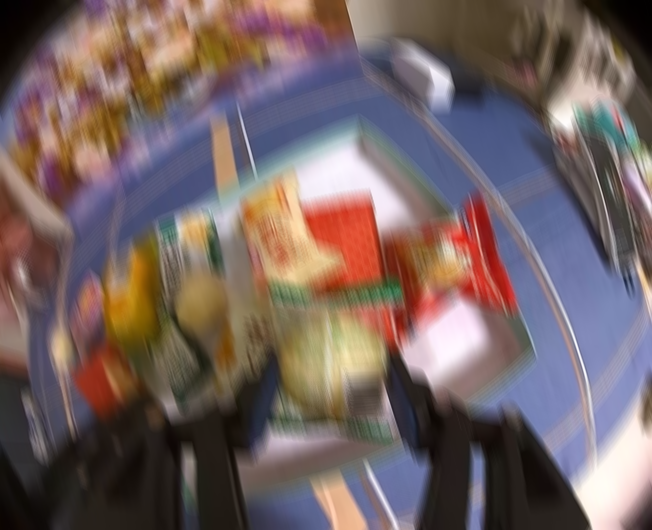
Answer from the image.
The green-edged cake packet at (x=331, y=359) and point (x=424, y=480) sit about 13.2 centimetres from each other.
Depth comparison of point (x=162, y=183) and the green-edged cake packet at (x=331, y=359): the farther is point (x=162, y=183).
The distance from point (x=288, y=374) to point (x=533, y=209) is 25.3 centimetres.
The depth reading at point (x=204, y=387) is 17.5 centimetres.
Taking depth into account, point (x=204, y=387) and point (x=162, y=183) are 27.6 centimetres apart.
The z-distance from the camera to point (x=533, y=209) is 17.4 centimetres.
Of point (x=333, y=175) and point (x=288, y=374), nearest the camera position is point (x=288, y=374).
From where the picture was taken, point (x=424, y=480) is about 13.3 centimetres away.
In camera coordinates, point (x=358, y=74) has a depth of 26.8 centimetres.
